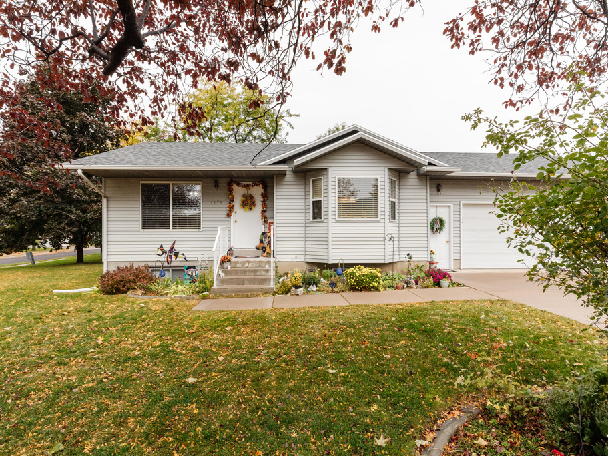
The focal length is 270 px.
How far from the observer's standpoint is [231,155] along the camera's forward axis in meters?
9.78

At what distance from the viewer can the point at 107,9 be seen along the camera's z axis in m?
4.17

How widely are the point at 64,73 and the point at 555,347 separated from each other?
879 centimetres

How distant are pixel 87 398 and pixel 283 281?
186 inches

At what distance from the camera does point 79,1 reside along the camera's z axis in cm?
400

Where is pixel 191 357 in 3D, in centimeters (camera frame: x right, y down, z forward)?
(-159, 182, 377)

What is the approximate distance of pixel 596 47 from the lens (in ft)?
13.9

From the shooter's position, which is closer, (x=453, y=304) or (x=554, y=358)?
(x=554, y=358)

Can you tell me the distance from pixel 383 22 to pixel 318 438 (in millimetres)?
5245

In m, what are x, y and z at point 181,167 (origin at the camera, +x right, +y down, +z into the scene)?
(-3.69, -1.83, 8.04)

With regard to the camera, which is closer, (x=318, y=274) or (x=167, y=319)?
(x=167, y=319)

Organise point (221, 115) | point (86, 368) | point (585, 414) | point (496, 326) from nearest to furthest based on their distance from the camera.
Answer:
point (585, 414)
point (86, 368)
point (496, 326)
point (221, 115)

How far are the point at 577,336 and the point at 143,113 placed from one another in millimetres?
7870

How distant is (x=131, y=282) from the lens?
7273 millimetres

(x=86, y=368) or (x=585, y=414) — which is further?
(x=86, y=368)

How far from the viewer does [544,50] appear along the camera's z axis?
446cm

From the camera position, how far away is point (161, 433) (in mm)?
2433

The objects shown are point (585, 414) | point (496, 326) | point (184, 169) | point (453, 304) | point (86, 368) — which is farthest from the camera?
point (184, 169)

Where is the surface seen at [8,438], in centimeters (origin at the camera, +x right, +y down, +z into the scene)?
(-264, 188, 233)

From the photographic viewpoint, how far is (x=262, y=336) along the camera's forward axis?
172 inches

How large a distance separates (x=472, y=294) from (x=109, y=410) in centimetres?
735

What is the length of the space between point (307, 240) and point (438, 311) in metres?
4.59

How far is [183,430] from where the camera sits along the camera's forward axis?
2.47 meters
